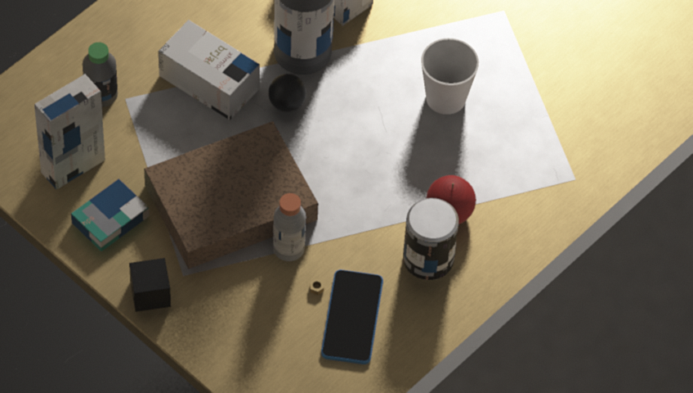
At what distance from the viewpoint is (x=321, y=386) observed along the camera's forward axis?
3952mm

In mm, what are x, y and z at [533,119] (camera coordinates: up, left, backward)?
(114, -280, -4215)

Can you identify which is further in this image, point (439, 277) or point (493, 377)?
point (439, 277)

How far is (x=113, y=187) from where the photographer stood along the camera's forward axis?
409.2 cm

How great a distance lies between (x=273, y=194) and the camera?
4.072 metres

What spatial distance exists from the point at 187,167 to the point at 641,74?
28.18 inches

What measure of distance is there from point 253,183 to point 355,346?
11.47 inches

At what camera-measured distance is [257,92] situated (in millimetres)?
4226

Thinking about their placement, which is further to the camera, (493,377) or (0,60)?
(0,60)

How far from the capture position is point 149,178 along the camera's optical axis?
4080mm

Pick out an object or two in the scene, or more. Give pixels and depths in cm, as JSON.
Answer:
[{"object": "cup", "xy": [449, 74], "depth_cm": 423.1}]

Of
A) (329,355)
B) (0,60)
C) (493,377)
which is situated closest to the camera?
(493,377)

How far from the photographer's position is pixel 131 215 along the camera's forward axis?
13.341 feet

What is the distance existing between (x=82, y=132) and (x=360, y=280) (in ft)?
1.486

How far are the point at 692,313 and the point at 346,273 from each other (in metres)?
0.569

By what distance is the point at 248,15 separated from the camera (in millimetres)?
4305

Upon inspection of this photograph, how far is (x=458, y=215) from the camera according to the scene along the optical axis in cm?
406.3

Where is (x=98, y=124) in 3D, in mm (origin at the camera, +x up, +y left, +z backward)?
(104, 358, -4064)
